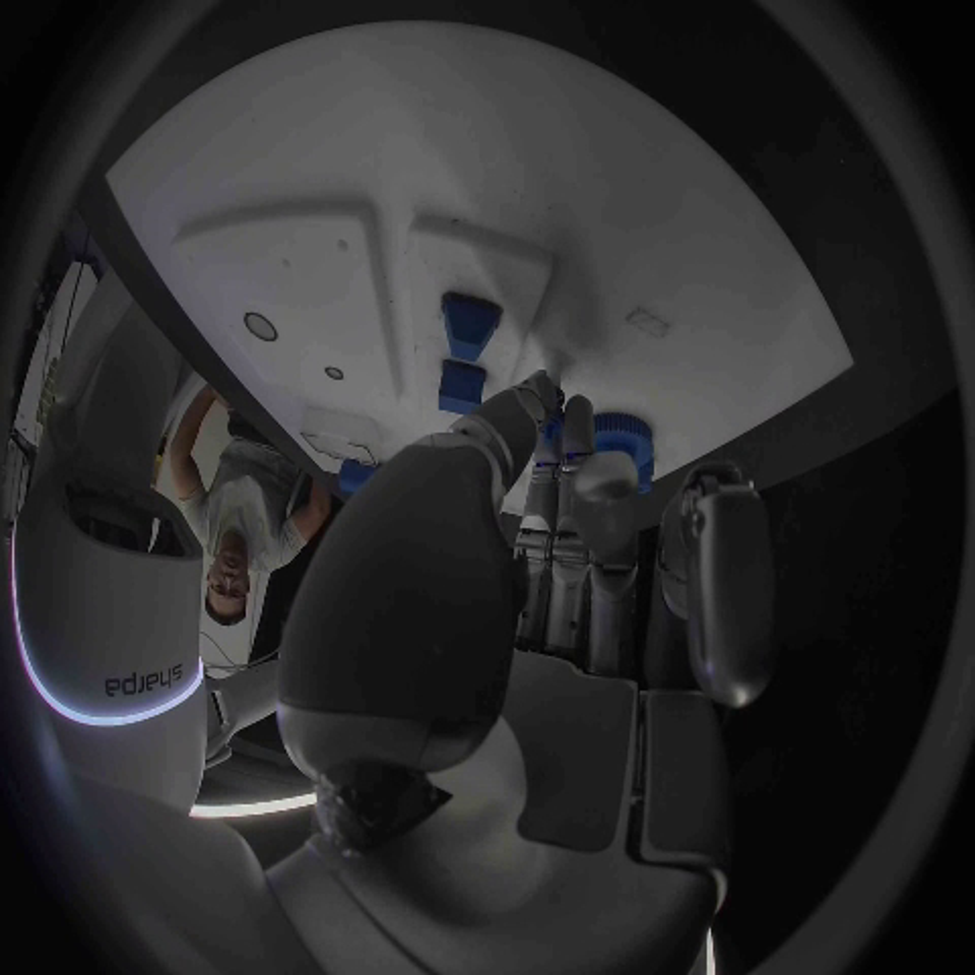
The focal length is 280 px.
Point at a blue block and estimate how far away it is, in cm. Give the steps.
Location: (468, 323)
Edges: (455, 355), (474, 297)
Size in the image = √((474 - 455)² + (355 - 297)²) = 61 px
Physical size ≈ 2.0 cm
Distance = focal length × physical size / size in the image = 280 × 2.0 / 61 = 9.2 cm
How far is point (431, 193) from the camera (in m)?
0.07
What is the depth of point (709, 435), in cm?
14.6
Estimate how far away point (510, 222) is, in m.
0.07
